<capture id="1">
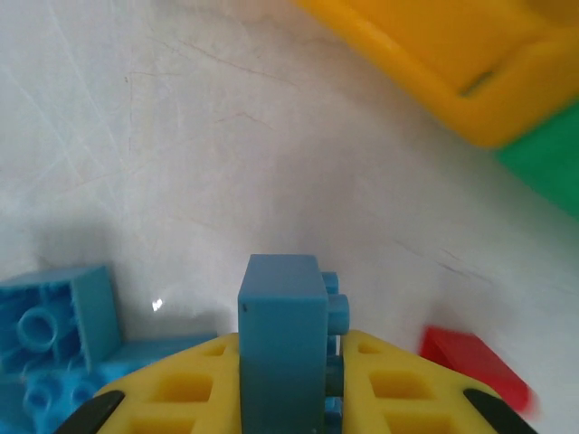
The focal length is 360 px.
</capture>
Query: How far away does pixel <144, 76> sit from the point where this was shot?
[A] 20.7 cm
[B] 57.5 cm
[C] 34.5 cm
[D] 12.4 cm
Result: D
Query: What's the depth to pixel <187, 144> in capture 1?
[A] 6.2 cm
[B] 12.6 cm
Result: B
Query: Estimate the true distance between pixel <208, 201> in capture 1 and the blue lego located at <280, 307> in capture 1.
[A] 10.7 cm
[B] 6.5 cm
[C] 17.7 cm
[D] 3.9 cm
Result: B
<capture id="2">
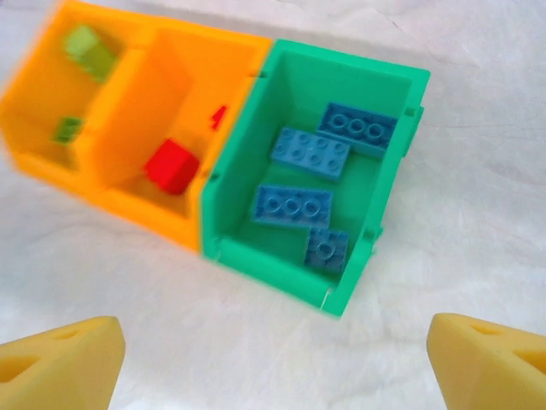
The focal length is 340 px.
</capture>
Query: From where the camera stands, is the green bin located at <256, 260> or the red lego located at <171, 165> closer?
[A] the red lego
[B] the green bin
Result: B
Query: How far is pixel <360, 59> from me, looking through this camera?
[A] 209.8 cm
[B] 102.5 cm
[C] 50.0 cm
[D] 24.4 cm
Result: D
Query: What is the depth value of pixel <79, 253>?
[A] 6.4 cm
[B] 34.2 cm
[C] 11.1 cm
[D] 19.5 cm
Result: B
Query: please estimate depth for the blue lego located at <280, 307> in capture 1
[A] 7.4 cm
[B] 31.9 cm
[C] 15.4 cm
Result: A
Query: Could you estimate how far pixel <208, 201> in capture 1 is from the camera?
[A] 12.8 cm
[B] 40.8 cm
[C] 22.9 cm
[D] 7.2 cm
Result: A
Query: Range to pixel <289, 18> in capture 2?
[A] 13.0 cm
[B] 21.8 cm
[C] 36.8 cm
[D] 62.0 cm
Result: C
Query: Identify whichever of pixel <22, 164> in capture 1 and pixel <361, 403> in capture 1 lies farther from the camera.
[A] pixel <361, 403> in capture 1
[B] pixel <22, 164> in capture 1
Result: B
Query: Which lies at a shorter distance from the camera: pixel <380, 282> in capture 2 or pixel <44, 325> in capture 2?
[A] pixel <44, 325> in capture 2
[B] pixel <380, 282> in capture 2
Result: B
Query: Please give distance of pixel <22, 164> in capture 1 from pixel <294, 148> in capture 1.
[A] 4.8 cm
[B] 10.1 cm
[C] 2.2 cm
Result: B
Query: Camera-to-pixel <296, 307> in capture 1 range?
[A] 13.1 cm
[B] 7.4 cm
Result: B
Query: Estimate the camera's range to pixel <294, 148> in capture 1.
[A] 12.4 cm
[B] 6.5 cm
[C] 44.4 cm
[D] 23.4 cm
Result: A
